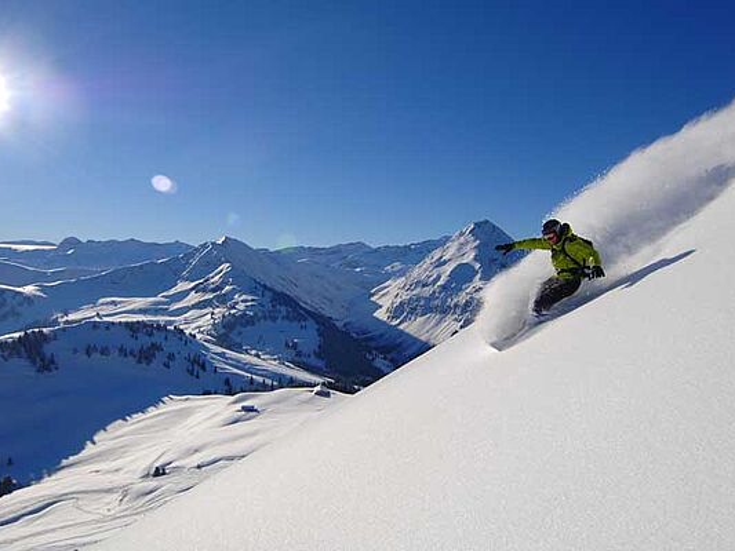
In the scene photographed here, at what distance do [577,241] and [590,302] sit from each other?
1624 millimetres

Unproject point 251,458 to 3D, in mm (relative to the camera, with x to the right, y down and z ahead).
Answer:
(-2215, 3493, 10033)

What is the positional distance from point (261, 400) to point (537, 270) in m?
72.9

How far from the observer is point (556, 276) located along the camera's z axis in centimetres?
967

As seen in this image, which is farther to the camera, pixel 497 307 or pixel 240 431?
pixel 240 431

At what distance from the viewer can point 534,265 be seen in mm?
10960

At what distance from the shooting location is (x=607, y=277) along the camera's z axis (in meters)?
9.87

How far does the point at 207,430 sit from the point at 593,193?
214 ft

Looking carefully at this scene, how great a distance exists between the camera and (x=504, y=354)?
7.34 m

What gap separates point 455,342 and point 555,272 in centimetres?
256

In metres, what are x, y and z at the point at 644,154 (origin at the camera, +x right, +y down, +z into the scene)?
(6.60, -2.87, 12.67)

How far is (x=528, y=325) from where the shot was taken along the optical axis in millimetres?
9111

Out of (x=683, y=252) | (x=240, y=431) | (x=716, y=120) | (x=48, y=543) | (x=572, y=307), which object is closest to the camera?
(x=683, y=252)

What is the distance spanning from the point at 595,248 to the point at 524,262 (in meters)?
1.82

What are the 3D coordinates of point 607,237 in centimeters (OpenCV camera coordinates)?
(471, -74, 1044)

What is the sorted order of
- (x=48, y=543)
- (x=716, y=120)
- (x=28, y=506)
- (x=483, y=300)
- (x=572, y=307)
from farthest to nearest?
1. (x=28, y=506)
2. (x=48, y=543)
3. (x=716, y=120)
4. (x=483, y=300)
5. (x=572, y=307)

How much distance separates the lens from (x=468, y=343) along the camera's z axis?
9971 millimetres

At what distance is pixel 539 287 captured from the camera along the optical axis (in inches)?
384

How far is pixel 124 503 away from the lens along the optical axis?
39.7 m

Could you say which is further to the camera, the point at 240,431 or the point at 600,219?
the point at 240,431

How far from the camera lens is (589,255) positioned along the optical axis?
30.5ft

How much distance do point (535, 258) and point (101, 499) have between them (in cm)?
4915

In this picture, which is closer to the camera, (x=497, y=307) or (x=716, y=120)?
(x=497, y=307)
